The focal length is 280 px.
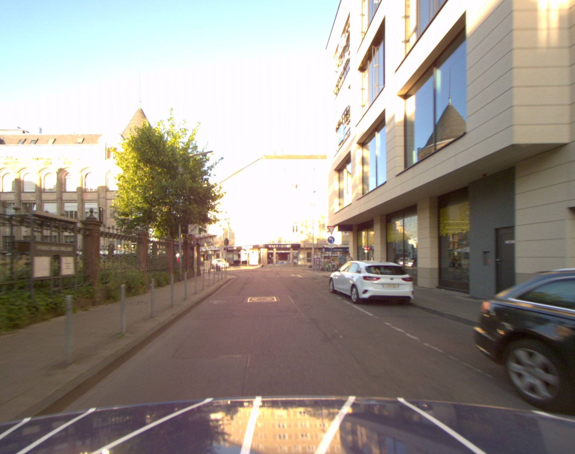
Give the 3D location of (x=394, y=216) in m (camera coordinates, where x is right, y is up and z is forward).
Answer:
(5.90, 0.50, 16.41)

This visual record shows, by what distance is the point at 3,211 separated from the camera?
15.8 ft

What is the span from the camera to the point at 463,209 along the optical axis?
1092cm

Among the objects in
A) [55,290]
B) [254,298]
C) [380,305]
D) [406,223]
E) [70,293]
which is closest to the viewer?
[55,290]

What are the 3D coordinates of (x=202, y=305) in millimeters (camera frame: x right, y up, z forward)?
(-3074, -2830, 9457)

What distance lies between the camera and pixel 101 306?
735 centimetres

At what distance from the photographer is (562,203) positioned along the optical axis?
7.09 m

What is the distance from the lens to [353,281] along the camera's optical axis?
9409mm

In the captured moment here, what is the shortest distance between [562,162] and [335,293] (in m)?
7.37

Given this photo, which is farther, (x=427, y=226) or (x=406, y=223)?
(x=406, y=223)

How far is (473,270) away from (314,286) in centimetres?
777

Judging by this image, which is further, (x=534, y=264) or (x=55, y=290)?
(x=534, y=264)

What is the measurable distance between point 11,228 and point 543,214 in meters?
11.9

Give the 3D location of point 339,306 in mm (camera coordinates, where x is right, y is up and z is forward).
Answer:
(1697, -2687, 9251)

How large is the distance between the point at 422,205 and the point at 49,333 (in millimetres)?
13649

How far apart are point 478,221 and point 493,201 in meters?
0.75

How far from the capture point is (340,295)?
34.9ft

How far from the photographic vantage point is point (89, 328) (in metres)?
5.36

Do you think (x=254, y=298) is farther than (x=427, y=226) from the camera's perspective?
No

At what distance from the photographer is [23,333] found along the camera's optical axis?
4.75m

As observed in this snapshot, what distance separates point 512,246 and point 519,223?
87 cm

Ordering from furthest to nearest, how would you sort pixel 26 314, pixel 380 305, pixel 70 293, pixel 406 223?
1. pixel 406 223
2. pixel 380 305
3. pixel 70 293
4. pixel 26 314

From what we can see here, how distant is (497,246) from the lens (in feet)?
29.7
